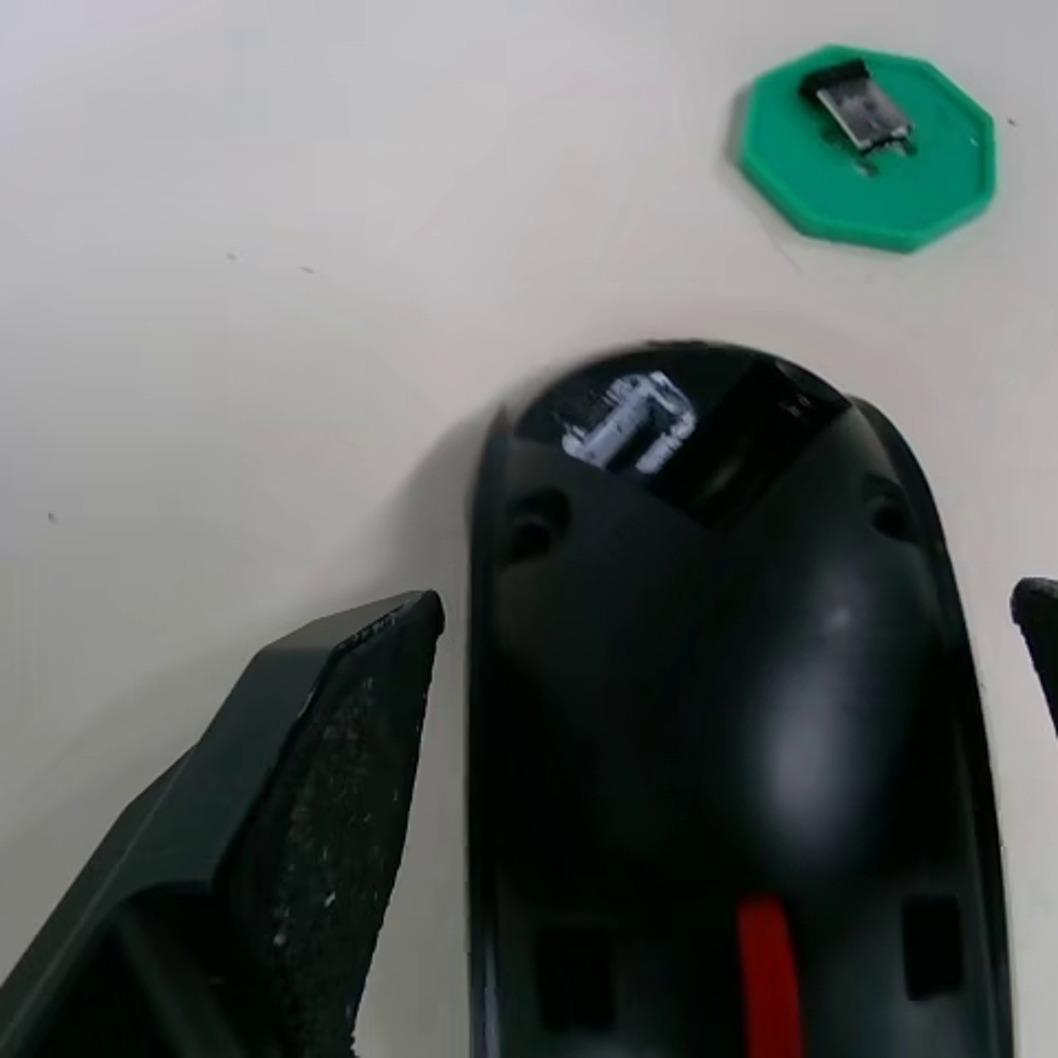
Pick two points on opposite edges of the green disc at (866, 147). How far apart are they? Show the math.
True size ≈ 4.7 cm
Edge pixels: (743, 126), (995, 170)
Size in the image = √((995 - 743)² + (170 - 126)²) = 256 px
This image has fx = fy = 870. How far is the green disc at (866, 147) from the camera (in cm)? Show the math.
Depth = focal length × true size / size in the image = 870 × 4.7 / 256 = 16.0 cm
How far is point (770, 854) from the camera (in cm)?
8.5
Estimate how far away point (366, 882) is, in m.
0.078
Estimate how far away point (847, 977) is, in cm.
8.3
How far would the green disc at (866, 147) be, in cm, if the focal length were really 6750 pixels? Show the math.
Depth = focal length × true size / size in the image = 6750 × 4.7 / 256 = 123.9 cm
